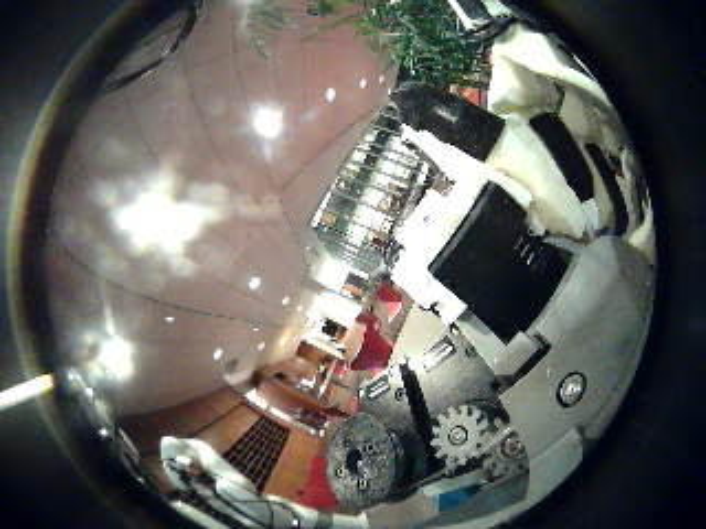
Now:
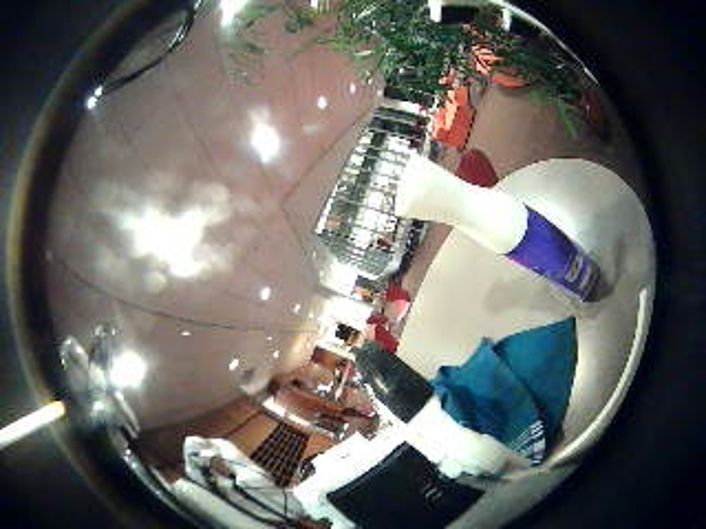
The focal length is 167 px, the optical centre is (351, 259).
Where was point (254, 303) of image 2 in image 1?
[243, 292]
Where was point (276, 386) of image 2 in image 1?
[259, 379]
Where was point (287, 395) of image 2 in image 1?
[270, 388]
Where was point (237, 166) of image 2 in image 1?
[237, 149]
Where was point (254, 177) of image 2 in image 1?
[255, 164]
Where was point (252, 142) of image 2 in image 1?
[256, 130]
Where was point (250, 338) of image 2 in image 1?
[236, 328]
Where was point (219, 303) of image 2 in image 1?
[207, 289]
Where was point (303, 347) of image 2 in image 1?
[288, 340]
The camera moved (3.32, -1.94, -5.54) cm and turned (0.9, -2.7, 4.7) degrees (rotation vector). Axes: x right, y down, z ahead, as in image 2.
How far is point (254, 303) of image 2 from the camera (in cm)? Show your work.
In image 1: (243, 292)
Lens distortion: too large to triangulate
Depth ~ 310.3 cm
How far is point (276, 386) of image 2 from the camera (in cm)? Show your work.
In image 1: (259, 379)
Lens distortion: too large to triangulate
Depth ~ 462.2 cm
